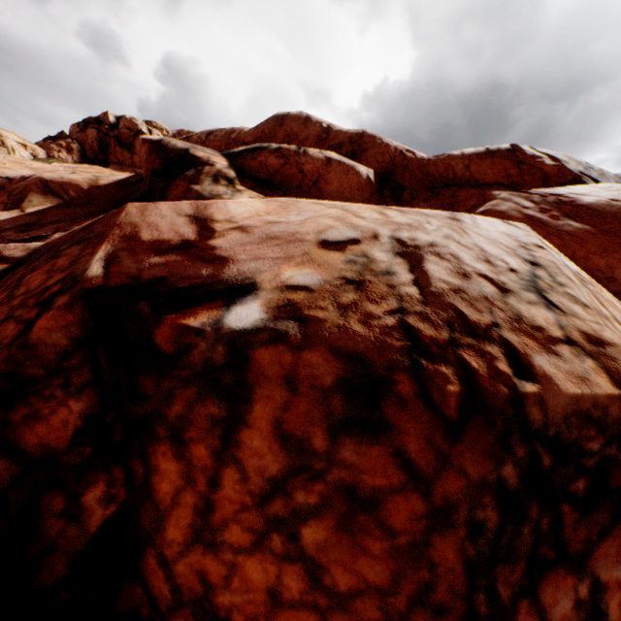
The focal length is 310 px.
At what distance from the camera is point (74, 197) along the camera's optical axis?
14281mm

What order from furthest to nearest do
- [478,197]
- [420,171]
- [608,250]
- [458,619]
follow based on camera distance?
[420,171], [478,197], [608,250], [458,619]

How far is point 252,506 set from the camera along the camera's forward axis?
8.51 feet

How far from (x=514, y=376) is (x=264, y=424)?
84.7 inches

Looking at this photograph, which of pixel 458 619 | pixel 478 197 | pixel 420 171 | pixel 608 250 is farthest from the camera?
pixel 420 171

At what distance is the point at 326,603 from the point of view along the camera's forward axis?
2.36 m

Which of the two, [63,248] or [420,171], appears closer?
[63,248]

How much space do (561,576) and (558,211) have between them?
13.5m

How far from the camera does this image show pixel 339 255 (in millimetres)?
3764

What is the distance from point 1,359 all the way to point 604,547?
5.51 meters

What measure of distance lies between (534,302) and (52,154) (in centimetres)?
7477

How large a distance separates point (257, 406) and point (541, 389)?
94.2 inches

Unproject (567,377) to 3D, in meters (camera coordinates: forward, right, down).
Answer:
(2.81, 2.33, 0.61)

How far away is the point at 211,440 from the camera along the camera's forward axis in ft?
9.02

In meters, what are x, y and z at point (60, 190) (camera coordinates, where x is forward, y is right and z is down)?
(13.96, -11.23, -5.39)

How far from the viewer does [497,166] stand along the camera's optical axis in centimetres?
1500

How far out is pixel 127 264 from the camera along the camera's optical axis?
134 inches

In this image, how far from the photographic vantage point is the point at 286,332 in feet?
8.72

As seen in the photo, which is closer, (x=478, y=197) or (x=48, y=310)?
(x=48, y=310)

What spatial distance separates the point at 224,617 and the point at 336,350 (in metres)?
2.46

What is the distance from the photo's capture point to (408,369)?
238cm

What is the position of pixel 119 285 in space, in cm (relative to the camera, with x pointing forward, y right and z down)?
(311, -191, -25)

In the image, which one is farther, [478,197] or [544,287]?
[478,197]
